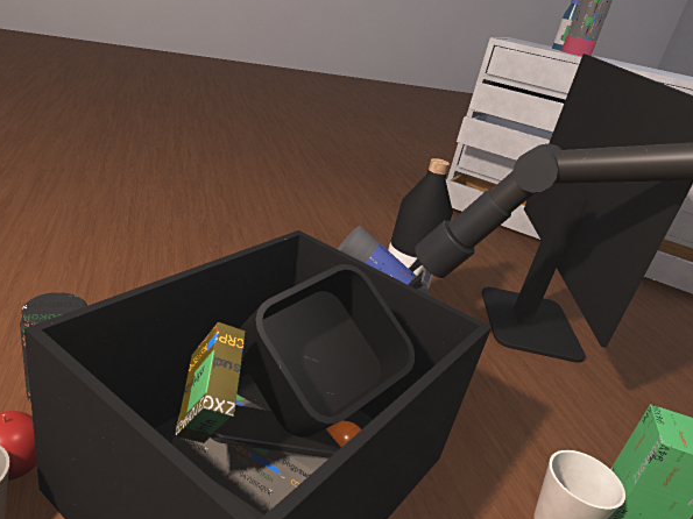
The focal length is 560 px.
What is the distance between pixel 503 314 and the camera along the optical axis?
1.149 metres

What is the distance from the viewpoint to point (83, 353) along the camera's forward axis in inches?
21.72

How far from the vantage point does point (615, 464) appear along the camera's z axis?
2.361 feet

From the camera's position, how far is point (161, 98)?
2.184 m

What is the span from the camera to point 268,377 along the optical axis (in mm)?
554

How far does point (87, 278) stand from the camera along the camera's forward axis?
0.975 m

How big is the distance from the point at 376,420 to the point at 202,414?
151 millimetres

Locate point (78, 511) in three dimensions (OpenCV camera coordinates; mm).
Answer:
(-269, 254, 539)

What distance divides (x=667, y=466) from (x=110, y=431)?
0.576m

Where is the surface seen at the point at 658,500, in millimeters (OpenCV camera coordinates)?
(347, 270, 648)

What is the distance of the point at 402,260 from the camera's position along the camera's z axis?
96.7 cm

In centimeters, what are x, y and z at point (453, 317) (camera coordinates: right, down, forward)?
(12.8, 7.0, 68.6)

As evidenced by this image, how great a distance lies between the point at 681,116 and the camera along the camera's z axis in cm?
77.9

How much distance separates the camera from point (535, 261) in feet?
3.659
